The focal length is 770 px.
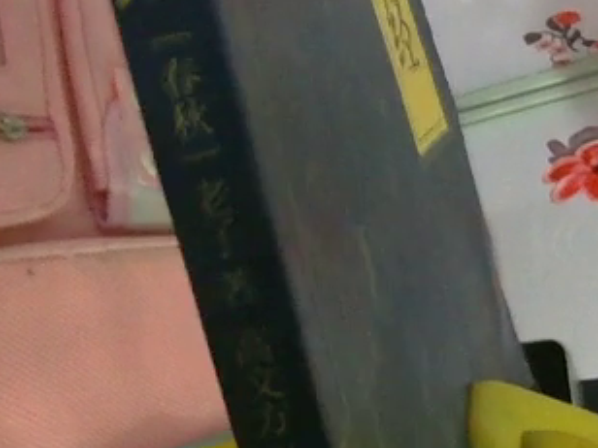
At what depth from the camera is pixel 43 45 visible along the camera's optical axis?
350 mm

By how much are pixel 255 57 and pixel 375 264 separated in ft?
0.101

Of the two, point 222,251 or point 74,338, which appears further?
point 74,338

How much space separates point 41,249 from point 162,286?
0.063 metres

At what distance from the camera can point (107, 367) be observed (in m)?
0.326

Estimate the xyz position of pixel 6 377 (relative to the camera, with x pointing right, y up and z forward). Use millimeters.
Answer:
(-103, -54, 290)

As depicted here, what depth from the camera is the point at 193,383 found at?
1.176 ft

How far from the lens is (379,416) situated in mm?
72

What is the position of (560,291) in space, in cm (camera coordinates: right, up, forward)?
(27.2, -7.1, 77.4)

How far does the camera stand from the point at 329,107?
0.080 metres

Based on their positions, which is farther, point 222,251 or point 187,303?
point 187,303

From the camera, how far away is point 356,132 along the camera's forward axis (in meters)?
0.088

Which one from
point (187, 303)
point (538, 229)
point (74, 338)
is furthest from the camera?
point (538, 229)

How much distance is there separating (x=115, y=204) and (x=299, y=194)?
0.303 metres

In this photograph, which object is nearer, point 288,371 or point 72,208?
point 288,371

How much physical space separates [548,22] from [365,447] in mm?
709

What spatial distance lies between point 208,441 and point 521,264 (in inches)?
20.81

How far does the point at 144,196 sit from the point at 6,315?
0.099m

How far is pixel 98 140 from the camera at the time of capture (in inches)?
14.12

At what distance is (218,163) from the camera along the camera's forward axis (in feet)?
0.189

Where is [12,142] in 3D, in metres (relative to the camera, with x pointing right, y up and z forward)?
(-0.114, 0.033, 0.322)

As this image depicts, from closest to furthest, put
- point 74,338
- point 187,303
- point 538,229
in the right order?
point 74,338 → point 187,303 → point 538,229

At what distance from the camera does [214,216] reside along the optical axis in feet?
0.191
